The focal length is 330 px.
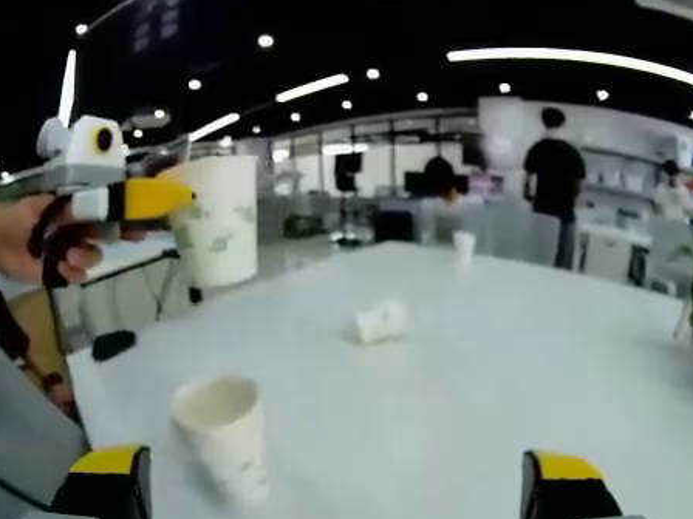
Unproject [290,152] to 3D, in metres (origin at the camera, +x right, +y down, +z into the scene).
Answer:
(-1.071, -2.128, 6.121)

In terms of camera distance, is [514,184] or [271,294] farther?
[514,184]

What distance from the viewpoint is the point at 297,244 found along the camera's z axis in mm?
5464

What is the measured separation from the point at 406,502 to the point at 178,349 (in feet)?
1.463

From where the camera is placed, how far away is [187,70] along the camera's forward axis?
341.3cm

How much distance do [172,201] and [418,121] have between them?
597.7cm

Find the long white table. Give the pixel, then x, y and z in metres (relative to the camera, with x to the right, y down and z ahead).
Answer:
(471, 397), at (0.157, 0.167, 0.360)

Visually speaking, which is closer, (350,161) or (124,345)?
(124,345)

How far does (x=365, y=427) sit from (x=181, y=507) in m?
0.211

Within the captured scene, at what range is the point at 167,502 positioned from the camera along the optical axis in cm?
20.1

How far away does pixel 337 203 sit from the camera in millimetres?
5822

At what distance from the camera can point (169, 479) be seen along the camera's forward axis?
0.754ft

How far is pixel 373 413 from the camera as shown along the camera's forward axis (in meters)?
0.344

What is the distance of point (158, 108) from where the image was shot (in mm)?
4333

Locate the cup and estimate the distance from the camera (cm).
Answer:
[217, 227], 19.7 cm

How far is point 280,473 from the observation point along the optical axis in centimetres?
25.4

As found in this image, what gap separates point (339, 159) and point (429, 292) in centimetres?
454.5

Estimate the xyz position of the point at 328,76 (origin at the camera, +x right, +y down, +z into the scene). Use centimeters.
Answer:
(-23.0, -275.6, 434.1)

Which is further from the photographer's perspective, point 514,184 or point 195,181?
point 514,184
